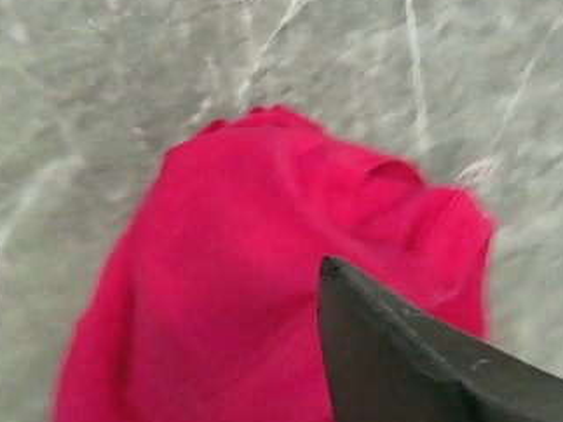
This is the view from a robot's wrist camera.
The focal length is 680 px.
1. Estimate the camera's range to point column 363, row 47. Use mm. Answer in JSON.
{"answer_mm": 411}
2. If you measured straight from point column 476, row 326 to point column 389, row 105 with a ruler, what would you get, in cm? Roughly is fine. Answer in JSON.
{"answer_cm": 14}
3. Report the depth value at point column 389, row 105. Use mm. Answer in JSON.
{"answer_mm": 411}
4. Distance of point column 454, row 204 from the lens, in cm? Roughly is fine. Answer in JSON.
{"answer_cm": 34}
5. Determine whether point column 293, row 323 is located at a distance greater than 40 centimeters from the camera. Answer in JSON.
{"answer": false}
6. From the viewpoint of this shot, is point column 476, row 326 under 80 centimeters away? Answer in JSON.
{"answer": true}
